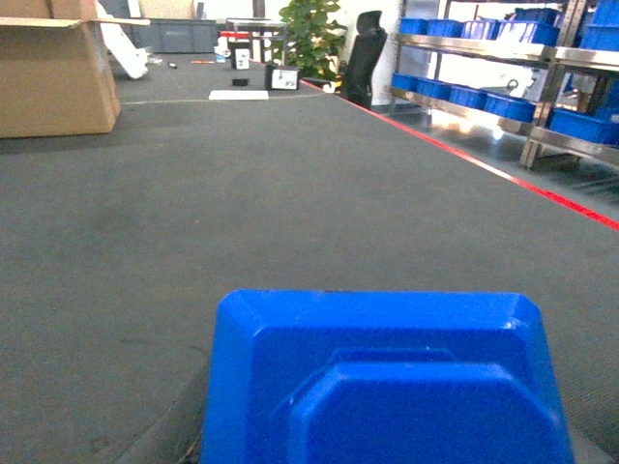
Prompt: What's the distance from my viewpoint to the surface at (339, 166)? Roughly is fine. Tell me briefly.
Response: Somewhere near 84 centimetres.

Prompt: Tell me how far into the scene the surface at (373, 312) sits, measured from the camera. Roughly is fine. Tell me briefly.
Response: 7 centimetres or so.

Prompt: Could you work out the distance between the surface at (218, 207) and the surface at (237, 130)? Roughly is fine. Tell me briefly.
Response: Close to 48 centimetres.

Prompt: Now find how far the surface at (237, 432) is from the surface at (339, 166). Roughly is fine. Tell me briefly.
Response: I get 81 centimetres.

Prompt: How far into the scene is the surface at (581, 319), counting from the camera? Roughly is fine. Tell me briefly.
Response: Estimated at 44 centimetres.

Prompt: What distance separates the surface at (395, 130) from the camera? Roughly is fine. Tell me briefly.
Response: That's 111 centimetres.

